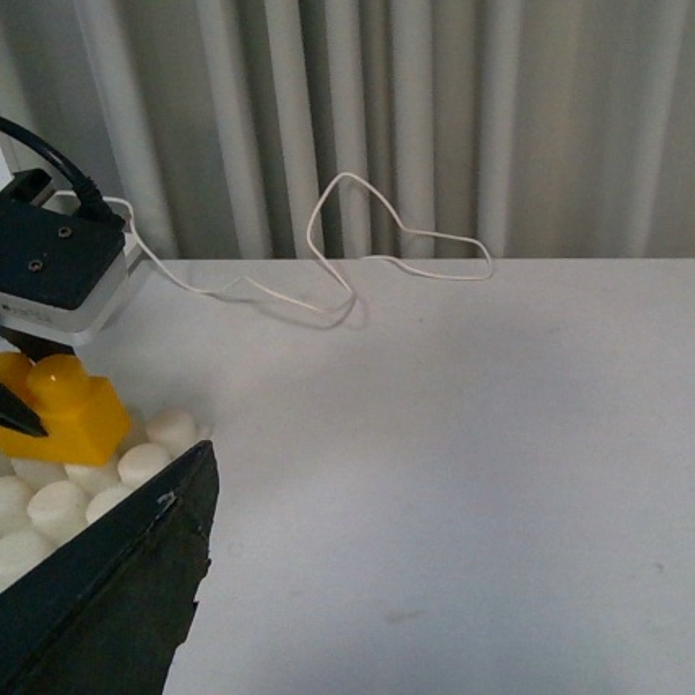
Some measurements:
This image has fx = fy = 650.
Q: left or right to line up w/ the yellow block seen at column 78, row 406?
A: Left
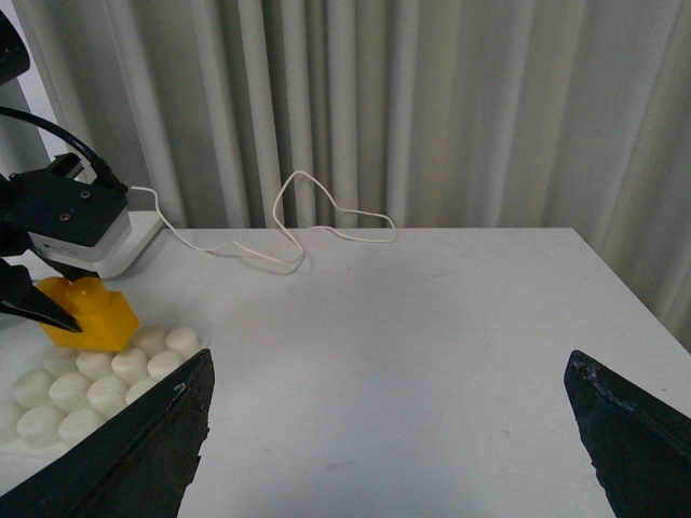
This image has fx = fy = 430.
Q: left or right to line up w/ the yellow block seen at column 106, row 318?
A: Left
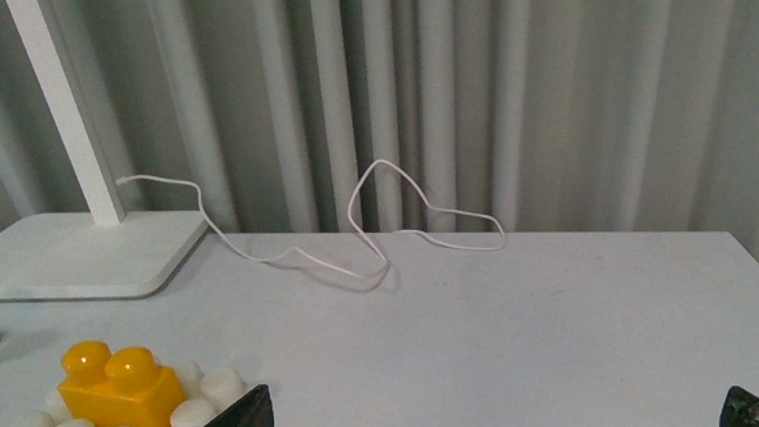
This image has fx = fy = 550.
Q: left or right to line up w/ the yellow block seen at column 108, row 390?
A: Left
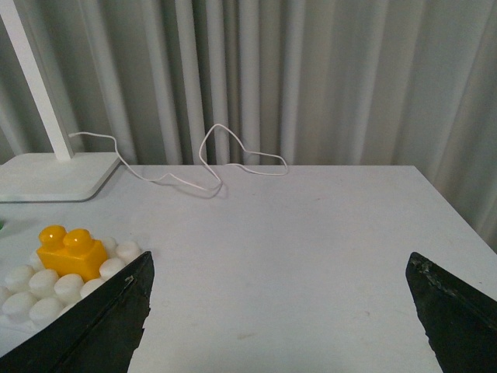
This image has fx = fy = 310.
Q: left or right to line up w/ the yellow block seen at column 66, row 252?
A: Left
